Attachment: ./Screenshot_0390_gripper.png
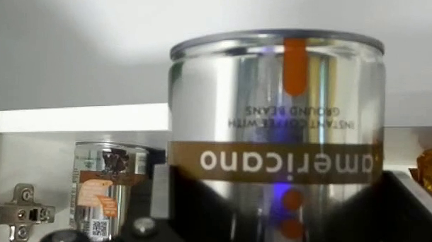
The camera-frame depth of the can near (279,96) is 14.3 centimeters.
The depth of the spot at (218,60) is 14.9 centimeters.
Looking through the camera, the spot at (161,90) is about 64.6 centimeters away.
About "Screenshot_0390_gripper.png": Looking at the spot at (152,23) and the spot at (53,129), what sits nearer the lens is the spot at (53,129).
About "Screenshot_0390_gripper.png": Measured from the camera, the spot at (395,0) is 52.7 centimeters away.
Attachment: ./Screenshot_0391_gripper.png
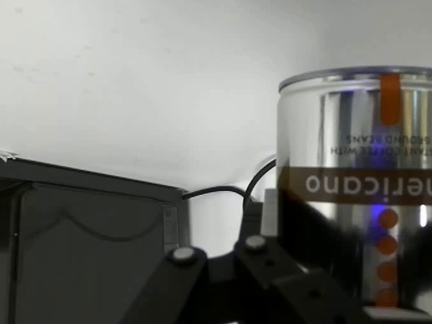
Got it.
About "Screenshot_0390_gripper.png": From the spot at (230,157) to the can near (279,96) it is 2.3 centimeters.
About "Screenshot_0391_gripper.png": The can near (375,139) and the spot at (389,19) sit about 14.4 centimeters from each other.
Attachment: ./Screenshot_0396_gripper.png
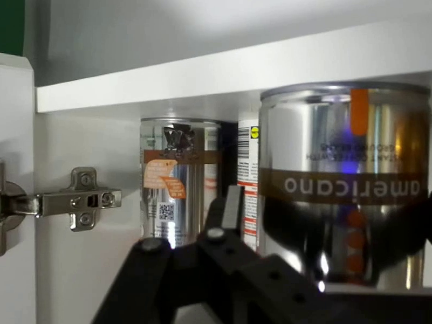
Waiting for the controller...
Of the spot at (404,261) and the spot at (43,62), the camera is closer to the spot at (404,261).
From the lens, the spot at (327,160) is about 13.5 centimeters away.
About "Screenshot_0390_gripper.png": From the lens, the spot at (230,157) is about 14.5 centimeters away.
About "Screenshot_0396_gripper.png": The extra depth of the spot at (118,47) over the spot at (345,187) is 56.2 centimeters.
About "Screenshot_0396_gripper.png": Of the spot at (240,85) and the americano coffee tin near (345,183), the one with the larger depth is the spot at (240,85).
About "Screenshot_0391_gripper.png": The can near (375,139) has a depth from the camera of 13.3 centimeters.
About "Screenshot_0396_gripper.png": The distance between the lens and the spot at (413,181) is 13.7 centimeters.
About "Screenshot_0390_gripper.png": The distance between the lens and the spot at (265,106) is 14.3 centimeters.
